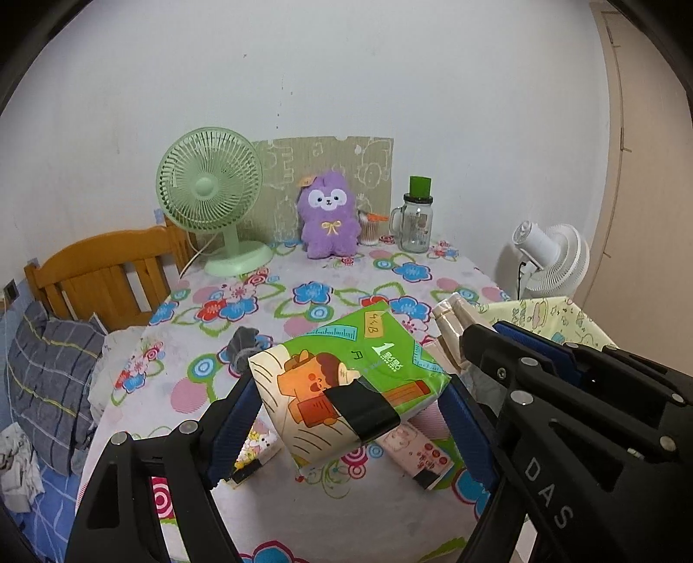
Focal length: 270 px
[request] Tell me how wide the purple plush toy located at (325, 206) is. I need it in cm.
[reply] 12.7 centimeters
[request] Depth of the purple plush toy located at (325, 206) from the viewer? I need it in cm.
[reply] 58.8 centimeters
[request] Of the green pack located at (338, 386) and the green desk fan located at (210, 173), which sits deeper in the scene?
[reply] the green desk fan
